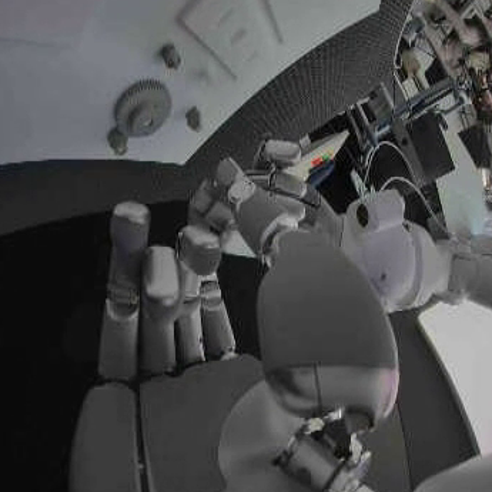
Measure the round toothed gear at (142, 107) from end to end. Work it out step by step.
Physical size ≈ 4.6 cm
Edges: (142, 80), (142, 136)
Apparent size = 136 − 80 = 56 px
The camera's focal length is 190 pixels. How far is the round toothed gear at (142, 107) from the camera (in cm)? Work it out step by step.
Distance = focal length × physical size ÷ apparent size = 190 × 4.6 ÷ 56 = 15.6 cm
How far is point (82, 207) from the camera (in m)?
0.246
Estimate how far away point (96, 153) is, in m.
0.177
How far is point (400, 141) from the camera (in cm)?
79.1
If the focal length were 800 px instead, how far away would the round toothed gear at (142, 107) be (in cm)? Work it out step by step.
Distance = focal length × physical size ÷ apparent size = 800 × 4.6 ÷ 56 = 65.7 cm
